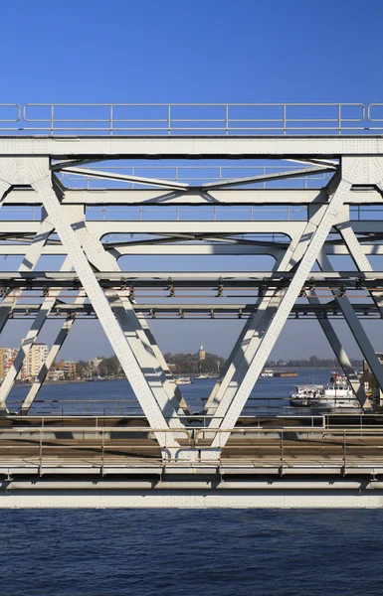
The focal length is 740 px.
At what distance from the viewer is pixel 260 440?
20.1 m

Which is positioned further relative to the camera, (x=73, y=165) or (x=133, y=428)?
(x=73, y=165)

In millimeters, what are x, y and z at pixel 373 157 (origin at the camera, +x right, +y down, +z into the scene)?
(3862, -2986, 15773)

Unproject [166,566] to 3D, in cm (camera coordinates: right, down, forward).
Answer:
(-84, 904, 2498)

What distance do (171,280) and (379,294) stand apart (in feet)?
27.0

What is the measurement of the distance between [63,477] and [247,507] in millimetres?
3560

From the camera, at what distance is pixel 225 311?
28422mm

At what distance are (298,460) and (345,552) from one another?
1388 centimetres

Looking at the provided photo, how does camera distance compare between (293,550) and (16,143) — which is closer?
(16,143)

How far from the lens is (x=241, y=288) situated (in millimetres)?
18234

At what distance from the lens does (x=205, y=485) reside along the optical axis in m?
14.2

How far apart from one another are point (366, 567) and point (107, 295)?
13668mm

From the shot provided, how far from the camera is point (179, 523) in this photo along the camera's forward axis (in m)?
32.5

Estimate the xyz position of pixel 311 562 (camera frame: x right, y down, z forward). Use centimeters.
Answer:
(409, 901, 2527)

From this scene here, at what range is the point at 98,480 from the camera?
561 inches

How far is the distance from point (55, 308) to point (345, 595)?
14607 millimetres

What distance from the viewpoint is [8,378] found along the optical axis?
25672 mm

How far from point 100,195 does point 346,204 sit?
7.08m

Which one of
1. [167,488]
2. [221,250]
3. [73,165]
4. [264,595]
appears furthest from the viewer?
[221,250]

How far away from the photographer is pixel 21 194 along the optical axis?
2280 centimetres

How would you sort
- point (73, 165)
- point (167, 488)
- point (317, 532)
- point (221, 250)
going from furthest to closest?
1. point (317, 532)
2. point (221, 250)
3. point (73, 165)
4. point (167, 488)

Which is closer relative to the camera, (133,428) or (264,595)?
(133,428)

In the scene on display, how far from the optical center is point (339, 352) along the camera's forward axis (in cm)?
2688
